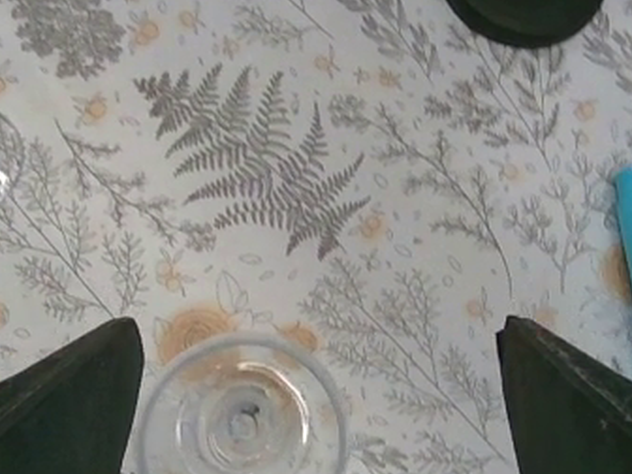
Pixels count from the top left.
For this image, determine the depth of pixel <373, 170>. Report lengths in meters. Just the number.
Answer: 0.450
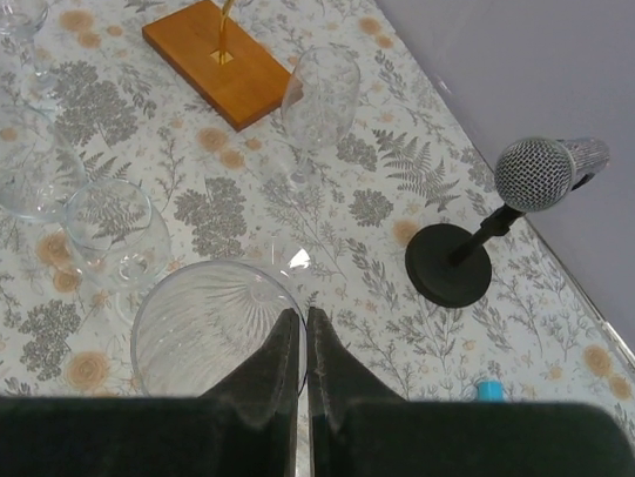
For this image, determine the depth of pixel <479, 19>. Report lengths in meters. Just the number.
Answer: 0.656
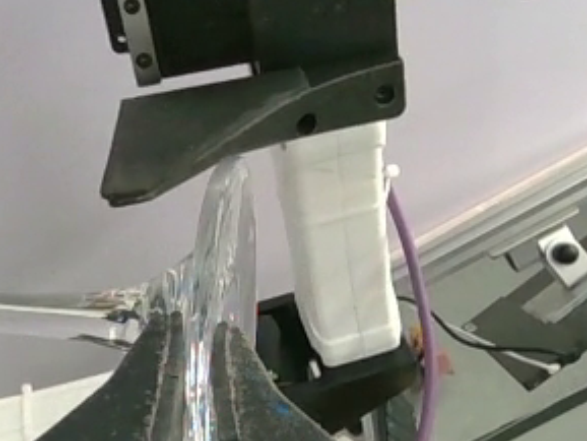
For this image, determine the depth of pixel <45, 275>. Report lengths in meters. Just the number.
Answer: 0.798
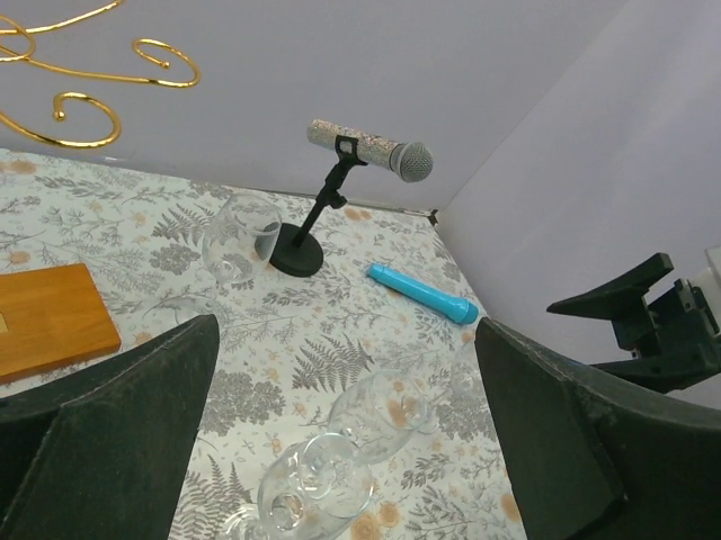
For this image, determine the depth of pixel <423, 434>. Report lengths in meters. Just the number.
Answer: 0.653
